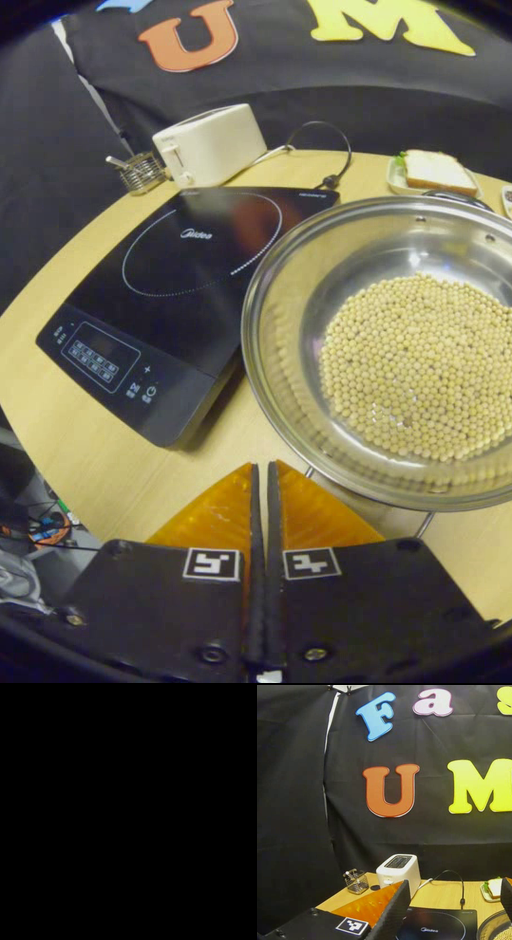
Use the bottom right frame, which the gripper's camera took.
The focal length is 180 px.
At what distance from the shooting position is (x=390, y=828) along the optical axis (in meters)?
0.91

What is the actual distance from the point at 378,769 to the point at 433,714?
0.44 metres

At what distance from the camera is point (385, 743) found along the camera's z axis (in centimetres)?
91.4

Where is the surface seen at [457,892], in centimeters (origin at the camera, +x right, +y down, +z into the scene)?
(26.2, 37.4, 62.2)

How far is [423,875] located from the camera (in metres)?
0.85

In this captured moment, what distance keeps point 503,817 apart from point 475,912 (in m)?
0.50

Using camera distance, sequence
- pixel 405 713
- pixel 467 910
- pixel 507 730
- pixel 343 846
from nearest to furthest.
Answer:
pixel 467 910
pixel 507 730
pixel 405 713
pixel 343 846

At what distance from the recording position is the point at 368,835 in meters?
0.97

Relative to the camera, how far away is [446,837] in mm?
791

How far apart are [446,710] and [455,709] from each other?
0.05 metres

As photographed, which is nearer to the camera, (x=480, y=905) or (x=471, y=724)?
(x=480, y=905)

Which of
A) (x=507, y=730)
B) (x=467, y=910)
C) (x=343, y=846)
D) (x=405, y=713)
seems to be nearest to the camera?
(x=467, y=910)

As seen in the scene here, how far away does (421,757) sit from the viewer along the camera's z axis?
0.83m

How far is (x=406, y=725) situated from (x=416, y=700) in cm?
19.7

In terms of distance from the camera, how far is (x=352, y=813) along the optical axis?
39.29 inches

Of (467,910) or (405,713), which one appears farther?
(405,713)

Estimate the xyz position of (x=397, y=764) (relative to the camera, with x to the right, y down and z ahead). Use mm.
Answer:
(57, -274, 887)

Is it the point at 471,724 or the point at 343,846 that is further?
the point at 343,846

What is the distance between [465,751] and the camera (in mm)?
739

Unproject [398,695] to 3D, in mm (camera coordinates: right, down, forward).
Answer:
(4, -785, 883)

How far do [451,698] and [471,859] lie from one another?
974 mm

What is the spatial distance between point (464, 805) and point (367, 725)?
30.03 inches

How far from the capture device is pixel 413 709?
2.772 feet
